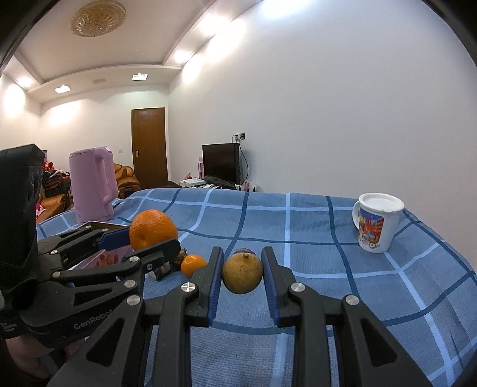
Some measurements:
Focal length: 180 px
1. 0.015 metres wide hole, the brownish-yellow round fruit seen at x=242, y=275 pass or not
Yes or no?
No
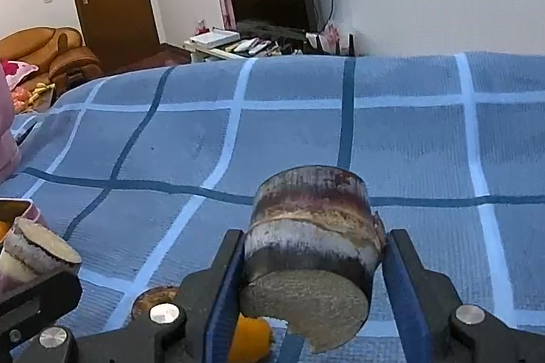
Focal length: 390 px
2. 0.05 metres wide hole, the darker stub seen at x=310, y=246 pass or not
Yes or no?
Yes
